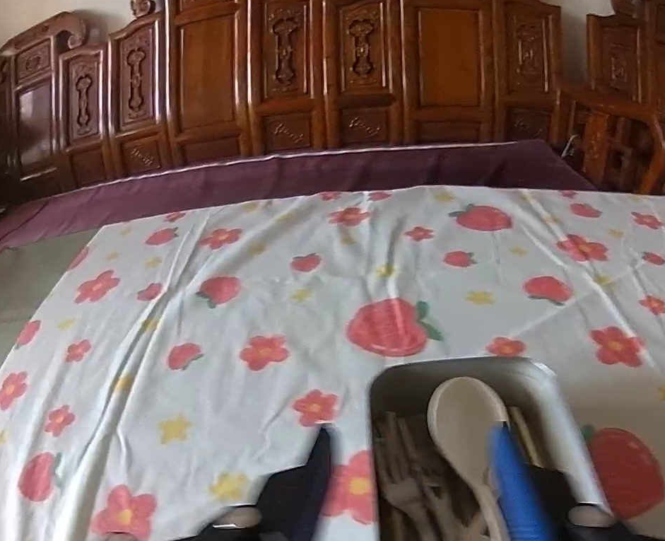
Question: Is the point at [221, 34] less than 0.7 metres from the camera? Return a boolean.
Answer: false

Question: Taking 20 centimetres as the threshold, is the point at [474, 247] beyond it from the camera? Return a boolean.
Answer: true

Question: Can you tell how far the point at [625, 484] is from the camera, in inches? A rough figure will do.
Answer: 9

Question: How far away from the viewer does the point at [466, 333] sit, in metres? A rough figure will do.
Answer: 0.36

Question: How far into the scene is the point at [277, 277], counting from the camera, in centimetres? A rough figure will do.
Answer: 47

